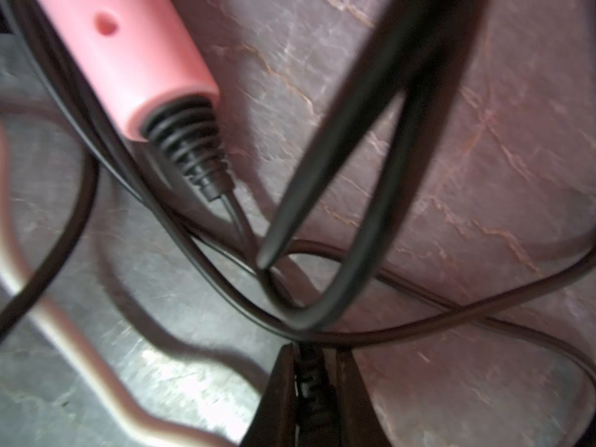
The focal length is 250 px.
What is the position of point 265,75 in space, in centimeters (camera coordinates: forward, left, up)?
(10.0, 1.3, 5.5)

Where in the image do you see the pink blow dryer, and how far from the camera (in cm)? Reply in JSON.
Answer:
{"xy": [138, 66], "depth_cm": 7.0}

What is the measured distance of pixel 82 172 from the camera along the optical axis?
98 millimetres

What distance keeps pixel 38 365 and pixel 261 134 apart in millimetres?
122

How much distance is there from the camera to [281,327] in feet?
0.328

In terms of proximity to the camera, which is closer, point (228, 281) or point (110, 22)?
point (110, 22)

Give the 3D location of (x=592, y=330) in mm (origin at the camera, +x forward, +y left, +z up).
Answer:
(99, -127, -43)

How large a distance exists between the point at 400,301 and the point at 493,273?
0.136ft

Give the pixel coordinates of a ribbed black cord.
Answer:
[308, 380]

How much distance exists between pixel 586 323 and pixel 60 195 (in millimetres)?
222

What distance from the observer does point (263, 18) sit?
0.100m

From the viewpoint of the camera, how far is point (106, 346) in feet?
0.349

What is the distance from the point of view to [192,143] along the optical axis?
3.15 inches

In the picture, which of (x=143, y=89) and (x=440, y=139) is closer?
(x=143, y=89)

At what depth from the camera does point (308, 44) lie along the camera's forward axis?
0.328ft

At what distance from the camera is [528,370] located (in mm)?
100

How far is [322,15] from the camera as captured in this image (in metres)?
0.099

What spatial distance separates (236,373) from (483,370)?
103 mm
